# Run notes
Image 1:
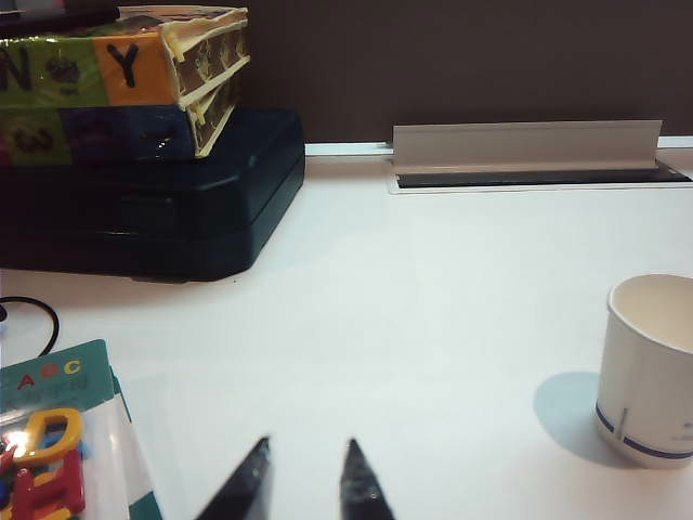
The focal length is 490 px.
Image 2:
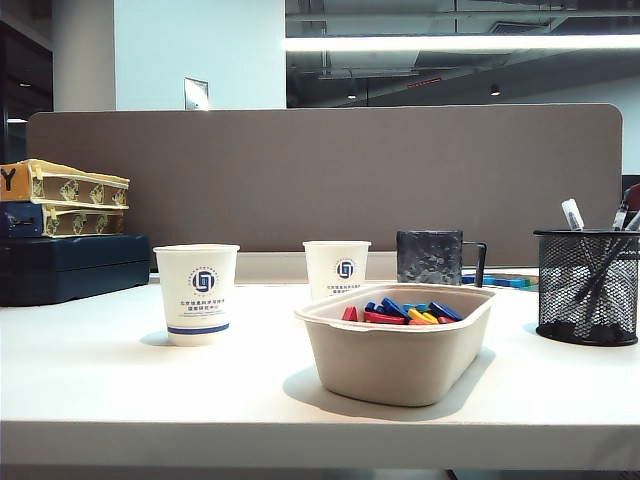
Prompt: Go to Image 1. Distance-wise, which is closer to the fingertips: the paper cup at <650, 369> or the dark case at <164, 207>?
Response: The paper cup.

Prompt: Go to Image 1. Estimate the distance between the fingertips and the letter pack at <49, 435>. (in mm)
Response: 210 millimetres.

